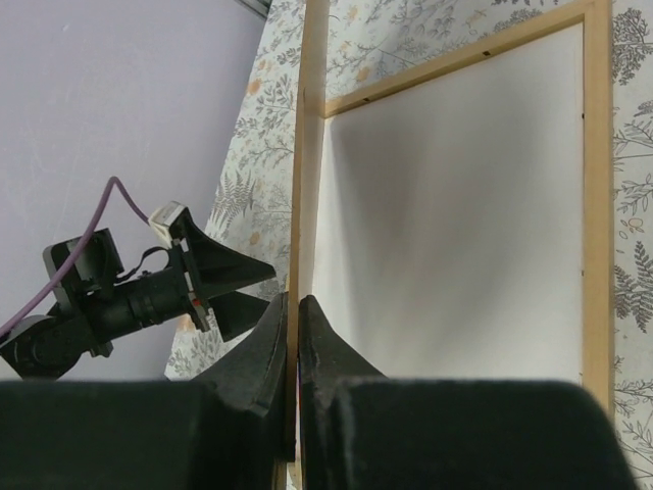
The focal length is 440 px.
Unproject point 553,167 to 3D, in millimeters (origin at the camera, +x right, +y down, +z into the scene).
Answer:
(182, -62, 367)

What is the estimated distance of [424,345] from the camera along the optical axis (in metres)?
0.41

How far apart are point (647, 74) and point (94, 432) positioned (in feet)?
1.37

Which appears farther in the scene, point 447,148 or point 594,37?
point 447,148

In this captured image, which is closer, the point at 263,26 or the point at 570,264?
the point at 570,264

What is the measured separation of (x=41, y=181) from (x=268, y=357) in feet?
2.21

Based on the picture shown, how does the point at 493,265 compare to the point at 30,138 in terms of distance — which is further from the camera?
the point at 30,138

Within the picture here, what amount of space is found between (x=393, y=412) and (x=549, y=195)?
379 millimetres

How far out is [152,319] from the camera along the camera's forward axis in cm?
46.7

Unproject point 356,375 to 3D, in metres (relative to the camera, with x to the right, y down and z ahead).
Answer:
(0.005, 0.024, 0.082)

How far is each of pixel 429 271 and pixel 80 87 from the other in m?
0.57

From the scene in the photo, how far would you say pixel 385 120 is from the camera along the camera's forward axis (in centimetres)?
51.0

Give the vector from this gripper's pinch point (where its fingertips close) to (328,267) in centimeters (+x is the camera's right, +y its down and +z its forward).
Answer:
(1.2, 0.7, 37.3)

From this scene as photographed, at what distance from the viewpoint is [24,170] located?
60.0 centimetres

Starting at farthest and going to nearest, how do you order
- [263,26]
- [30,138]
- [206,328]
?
[263,26], [30,138], [206,328]

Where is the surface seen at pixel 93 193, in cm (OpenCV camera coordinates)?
(-36.6, -8.1, 66.8)

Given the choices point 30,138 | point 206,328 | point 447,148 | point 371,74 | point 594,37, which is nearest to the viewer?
point 594,37

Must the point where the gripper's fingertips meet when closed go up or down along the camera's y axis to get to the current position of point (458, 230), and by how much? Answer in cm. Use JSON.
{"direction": "up", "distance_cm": 3.4}

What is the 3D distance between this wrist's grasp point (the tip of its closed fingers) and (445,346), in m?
0.28

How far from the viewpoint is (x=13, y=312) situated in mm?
619

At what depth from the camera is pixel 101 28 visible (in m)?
0.64

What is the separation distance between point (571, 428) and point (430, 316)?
15.53 inches

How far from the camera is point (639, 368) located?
30.2cm

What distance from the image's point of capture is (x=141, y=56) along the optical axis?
68.2 centimetres

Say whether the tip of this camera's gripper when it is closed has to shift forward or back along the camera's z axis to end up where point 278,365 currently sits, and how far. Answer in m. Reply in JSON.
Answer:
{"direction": "back", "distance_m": 0.062}

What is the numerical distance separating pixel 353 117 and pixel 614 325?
0.35m

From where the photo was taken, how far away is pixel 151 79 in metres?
0.70
